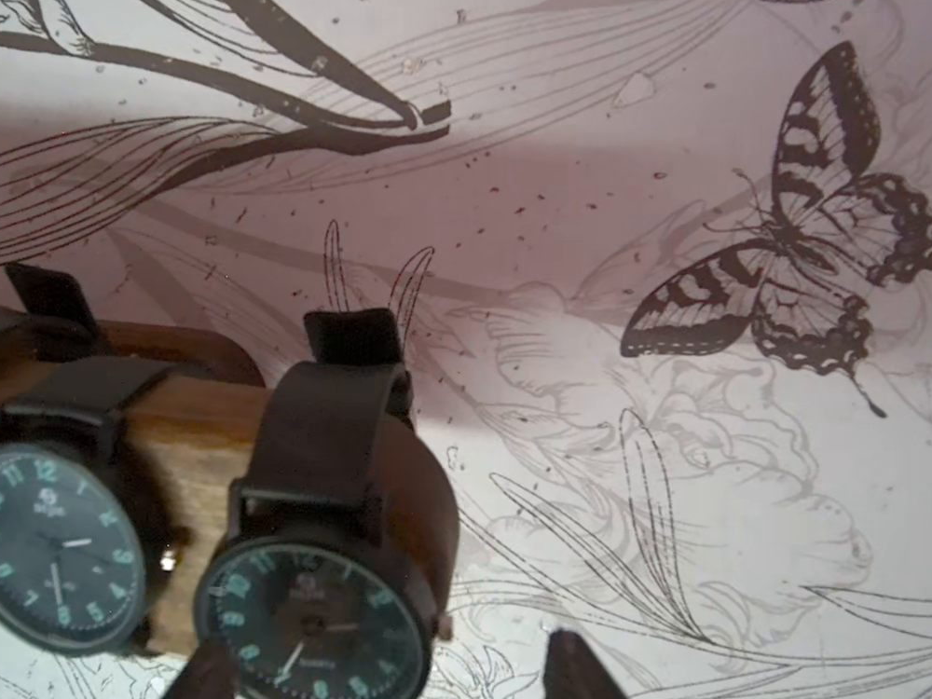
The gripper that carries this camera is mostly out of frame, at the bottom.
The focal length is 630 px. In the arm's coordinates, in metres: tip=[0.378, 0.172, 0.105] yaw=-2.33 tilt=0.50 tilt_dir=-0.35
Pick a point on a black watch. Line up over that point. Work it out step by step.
Black watch: pixel (314, 596)
Spot straight below the gripper: (399, 656)
Error right in the image ≈ -0.014 m
Error up in the image ≈ 0.009 m
Image right, in the arm's axes = (cos(yaw), sin(yaw)) = (cos(-2.33), sin(-2.33)) = (-0.688, -0.725)
Image up, in the arm's axes = (-sin(yaw), cos(yaw)) = (0.725, -0.688)
Move = error right · image right + error up · image up = -0.014 · (-0.688, -0.725) + 0.009 · (0.725, -0.688) = (0.016, 0.004) m
New position = tip + move = (0.378, 0.172) + (0.016, 0.004) = (0.394, 0.176) m
Length of the move = √(0.016² + 0.004²) = 0.016 m
Lined up to begin with (within 0.02 m)? 0.016 < 0.02, so yes
